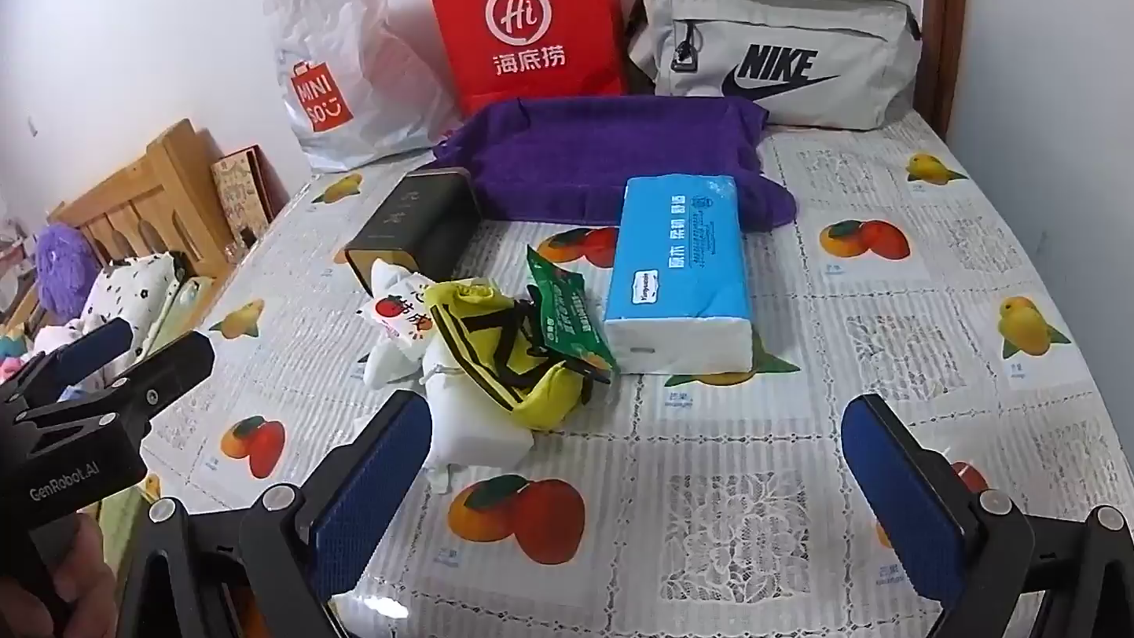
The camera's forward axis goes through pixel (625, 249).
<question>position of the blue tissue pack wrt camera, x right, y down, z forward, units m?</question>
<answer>(0.023, 0.030, 0.281)</answer>
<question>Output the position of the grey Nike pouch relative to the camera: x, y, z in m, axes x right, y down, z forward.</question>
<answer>(0.215, -0.234, 0.503)</answer>
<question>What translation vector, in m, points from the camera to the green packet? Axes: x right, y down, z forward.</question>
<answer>(-0.045, 0.048, 0.311)</answer>
